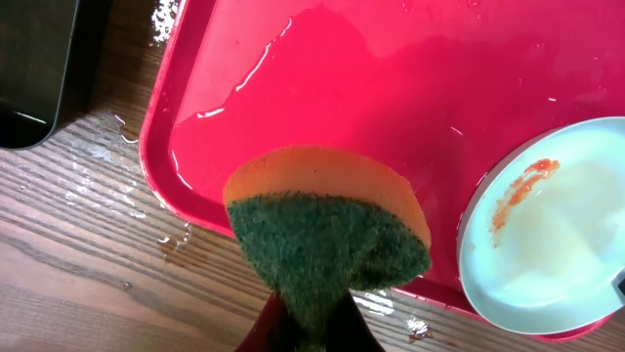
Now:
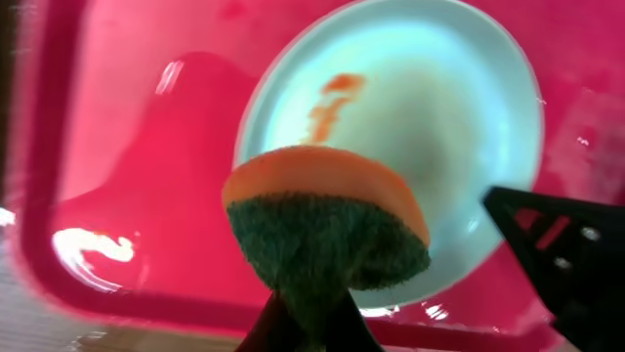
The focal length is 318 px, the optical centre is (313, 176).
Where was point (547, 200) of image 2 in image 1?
moved
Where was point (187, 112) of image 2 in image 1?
[294, 53]
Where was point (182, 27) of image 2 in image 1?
out of view
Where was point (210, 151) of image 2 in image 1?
[305, 89]
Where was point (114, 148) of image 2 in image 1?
[230, 74]
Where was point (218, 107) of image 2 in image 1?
[319, 51]
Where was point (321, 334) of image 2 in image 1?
on the gripper
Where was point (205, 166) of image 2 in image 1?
[298, 102]
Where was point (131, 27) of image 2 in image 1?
out of view
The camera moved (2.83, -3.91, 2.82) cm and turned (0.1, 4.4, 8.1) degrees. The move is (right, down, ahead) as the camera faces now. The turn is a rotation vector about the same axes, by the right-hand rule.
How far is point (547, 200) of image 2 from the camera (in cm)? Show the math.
In image 1: it moved, so can't triangulate
Estimated depth ≈ 18.7 cm
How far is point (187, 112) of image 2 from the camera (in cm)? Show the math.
In image 1: (294, 53)
Lens distortion: small
With the camera's turn undone = (294, 53) rotated by (-0.1, -4.4, -8.1) degrees = (252, 58)
Parallax in x = 252 − 187 = 65 px
Pixels from centre = 252 − 313 = -61 px
Depth = (focal length × move right − pixels from centre × move ahead) / parallax = (318 × 2.83 − (-61) × 2.82) / 65 = (899.94 − (-172.02)) / 65 = 1071.96 / 65 = 16.5 cm
